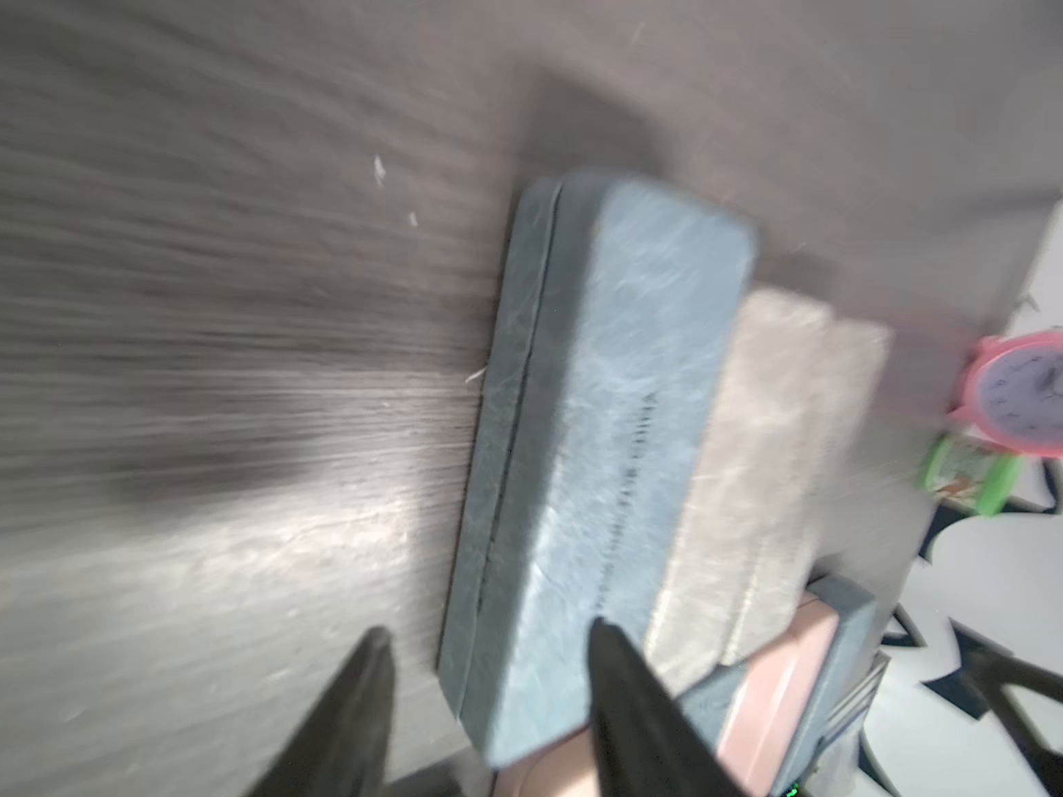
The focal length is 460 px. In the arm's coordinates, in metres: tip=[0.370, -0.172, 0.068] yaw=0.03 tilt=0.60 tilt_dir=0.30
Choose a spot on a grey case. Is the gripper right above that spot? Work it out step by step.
Grey case: at (761, 440)
Where the gripper would land: (391, 541)
Offset right in the image ≈ 0.127 m
Offset up in the image ≈ 0.012 m
Image right, in the arm's axes = (cos(yaw), sin(yaw)) = (cos(0.03), sin(0.03)) = (1.000, 0.030)
Image up, in the arm's axes = (-sin(yaw), cos(yaw)) = (-0.030, 1.000)
Move = offset right × image right + offset up × image up = 0.127 × (1.000, 0.030) + 0.012 × (-0.030, 1.000) = (0.127, 0.016) m
New position = tip + move = (0.370, -0.172) + (0.127, 0.016) = (0.497, -0.156) m
Length of the move = √(0.127² + 0.016²) = 0.128 m
Lined up (within 0.02 m)? 0.128 ≥ 0.02, so no
